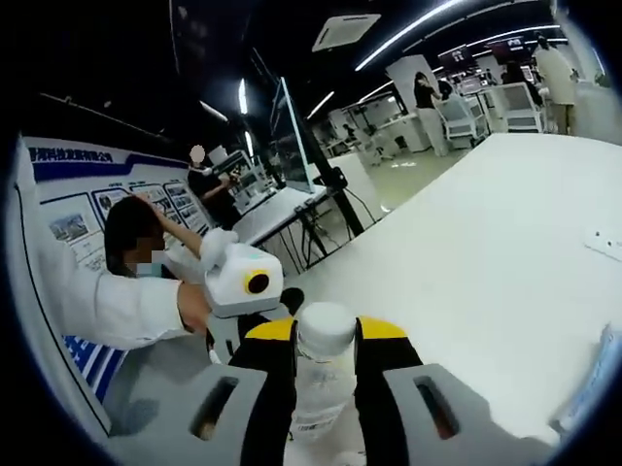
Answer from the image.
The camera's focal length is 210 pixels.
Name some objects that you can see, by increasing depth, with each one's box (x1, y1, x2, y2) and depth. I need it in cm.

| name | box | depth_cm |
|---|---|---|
| large black monitor | [270, 78, 314, 193] | 41.1 |
| white desk | [233, 185, 326, 245] | 44.6 |
| white office chair | [436, 96, 488, 147] | 189.3 |
| blue white wall poster | [130, 183, 188, 250] | 240.2 |
| blue white wall poster | [164, 182, 208, 234] | 336.4 |
| white desk | [374, 113, 430, 152] | 348.0 |
| white office chair | [353, 130, 393, 166] | 449.2 |

